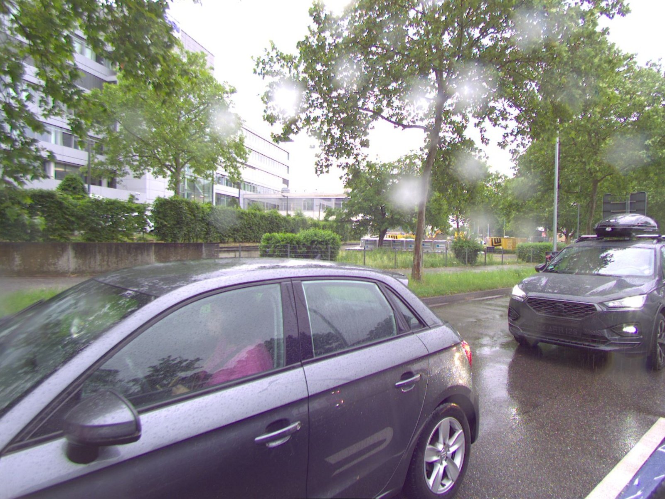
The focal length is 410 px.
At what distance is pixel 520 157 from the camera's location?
78.7 ft

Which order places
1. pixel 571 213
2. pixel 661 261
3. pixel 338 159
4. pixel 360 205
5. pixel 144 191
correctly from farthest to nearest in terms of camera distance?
1. pixel 144 191
2. pixel 571 213
3. pixel 360 205
4. pixel 338 159
5. pixel 661 261

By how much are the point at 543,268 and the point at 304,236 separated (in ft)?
53.4

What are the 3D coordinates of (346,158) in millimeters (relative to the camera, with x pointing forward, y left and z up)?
(16349, -540, 3482)

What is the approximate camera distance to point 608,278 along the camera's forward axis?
17.9 ft

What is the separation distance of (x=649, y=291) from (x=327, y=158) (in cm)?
1042

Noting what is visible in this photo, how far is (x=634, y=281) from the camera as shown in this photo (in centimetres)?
521

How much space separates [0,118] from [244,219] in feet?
52.1

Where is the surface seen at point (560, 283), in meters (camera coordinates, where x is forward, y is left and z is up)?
(5.61, -3.12, -0.45)

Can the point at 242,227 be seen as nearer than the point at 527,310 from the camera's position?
No

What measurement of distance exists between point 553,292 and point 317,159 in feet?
31.3

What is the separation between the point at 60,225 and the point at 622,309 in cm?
1685

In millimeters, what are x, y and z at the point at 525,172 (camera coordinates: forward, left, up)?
(25082, -11833, 4546)

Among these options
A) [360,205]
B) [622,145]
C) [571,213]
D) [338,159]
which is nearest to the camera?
[338,159]

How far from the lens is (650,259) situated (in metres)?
6.59

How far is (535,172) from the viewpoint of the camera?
23342 mm

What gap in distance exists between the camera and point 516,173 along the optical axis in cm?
2490

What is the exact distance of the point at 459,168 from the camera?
58.7 feet

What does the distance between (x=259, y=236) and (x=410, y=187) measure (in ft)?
36.5

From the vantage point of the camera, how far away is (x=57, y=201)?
1495cm

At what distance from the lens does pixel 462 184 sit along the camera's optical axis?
15.5 m

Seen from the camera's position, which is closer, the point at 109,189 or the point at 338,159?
the point at 338,159

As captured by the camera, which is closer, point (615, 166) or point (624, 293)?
point (624, 293)
